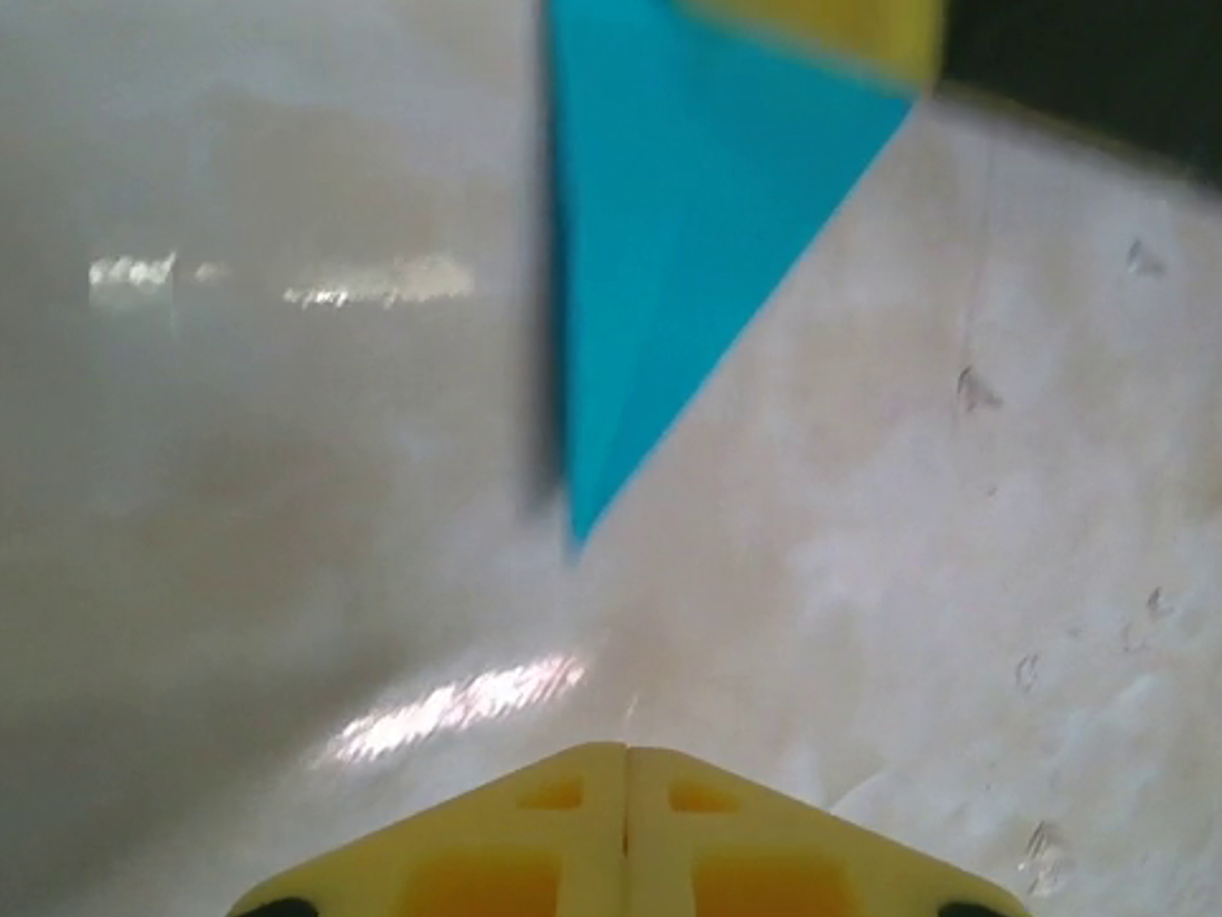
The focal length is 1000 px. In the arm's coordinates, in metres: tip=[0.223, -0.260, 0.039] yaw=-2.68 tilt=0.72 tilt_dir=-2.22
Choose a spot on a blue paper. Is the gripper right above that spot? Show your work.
Blue paper: at (707, 151)
Going straight down, the gripper lands at: (484, 700)
Error right in the picture: about 0.032 m
Error up in the picture: about 0.064 m
Picture right, in the arm's axes = (cos(yaw), sin(yaw)) = (cos(-2.68), sin(-2.68)) = (-0.895, -0.445)
Picture up, in the arm's axes = (-sin(yaw), cos(yaw)) = (0.445, -0.895)
Move = error right * picture right + error up * picture up = 0.032 * (-0.895, -0.445) + 0.064 * (0.445, -0.895) = (0.000, -0.072) m
New position = tip + move = (0.223, -0.260) + (0.000, -0.072) = (0.223, -0.332) m
Distance to move = sqrt(0.000^2 + (-0.072)^2) = 0.072 m
Lined up (within 0.02 m)? 0.072 >= 0.02, so no
